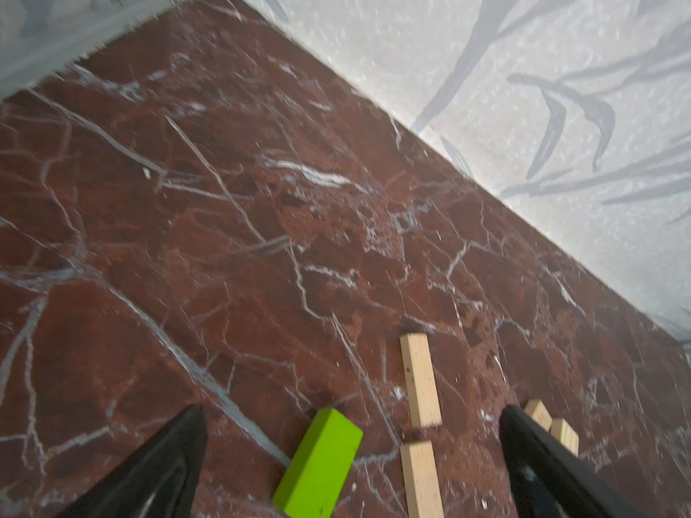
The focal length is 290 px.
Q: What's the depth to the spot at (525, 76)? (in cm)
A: The spot at (525, 76) sits about 39.7 centimeters away.
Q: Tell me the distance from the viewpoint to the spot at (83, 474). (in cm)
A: Estimated at 16.5 centimeters.
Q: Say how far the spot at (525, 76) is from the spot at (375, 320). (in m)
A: Roughly 0.385 meters.
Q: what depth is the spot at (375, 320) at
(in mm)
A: The camera is 292 millimeters from the spot at (375, 320).
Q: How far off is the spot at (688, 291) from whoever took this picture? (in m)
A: Roughly 0.576 meters from the viewpoint.
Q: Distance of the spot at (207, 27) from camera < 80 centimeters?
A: Yes.
